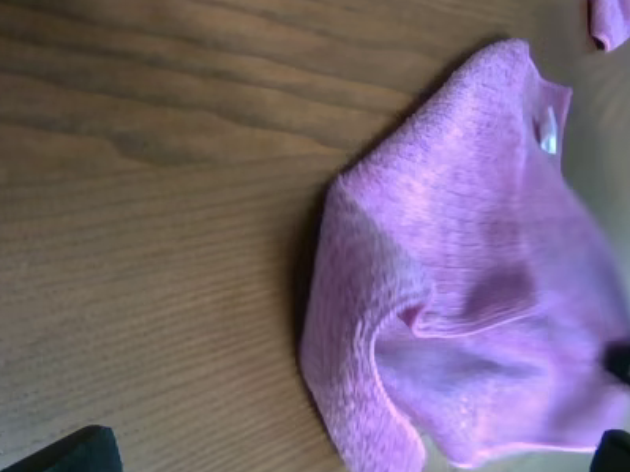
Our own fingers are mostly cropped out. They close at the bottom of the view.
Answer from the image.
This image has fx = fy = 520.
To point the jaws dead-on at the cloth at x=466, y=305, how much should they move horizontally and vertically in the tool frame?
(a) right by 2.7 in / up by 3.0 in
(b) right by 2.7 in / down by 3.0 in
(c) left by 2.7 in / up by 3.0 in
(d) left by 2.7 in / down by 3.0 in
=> b
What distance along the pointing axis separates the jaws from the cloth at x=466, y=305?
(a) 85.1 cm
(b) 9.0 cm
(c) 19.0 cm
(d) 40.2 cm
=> c
